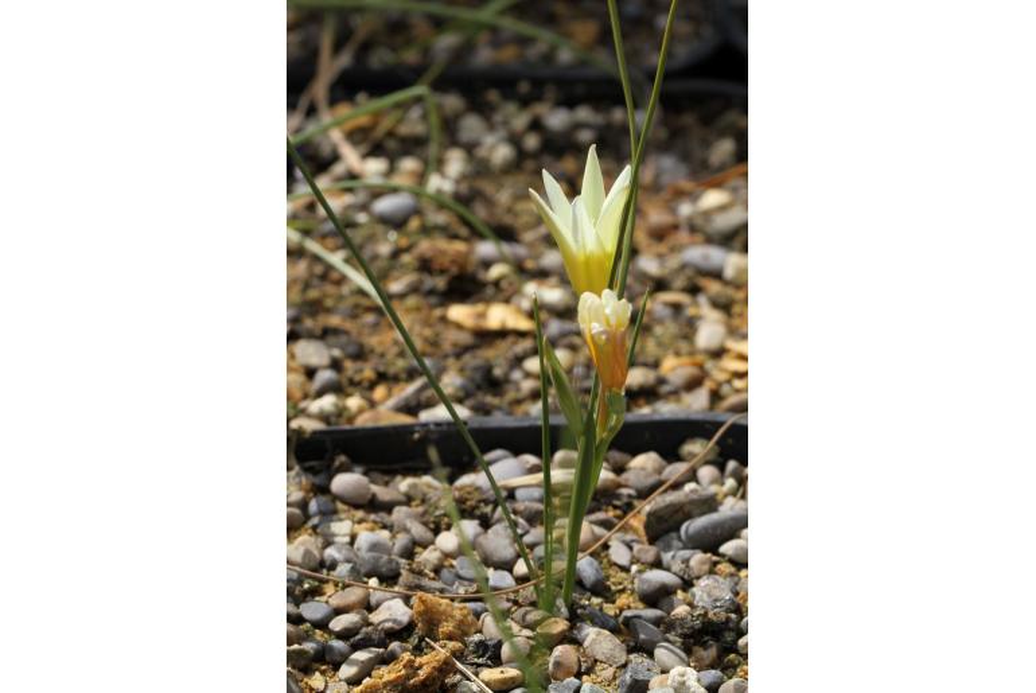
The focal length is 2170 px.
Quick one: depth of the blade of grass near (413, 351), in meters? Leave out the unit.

0.471

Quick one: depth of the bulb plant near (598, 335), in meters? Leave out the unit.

0.446

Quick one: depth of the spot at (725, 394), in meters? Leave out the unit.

0.628

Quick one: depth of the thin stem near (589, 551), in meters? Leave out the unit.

0.509

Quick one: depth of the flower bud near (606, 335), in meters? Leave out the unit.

0.446

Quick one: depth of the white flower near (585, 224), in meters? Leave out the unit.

0.457

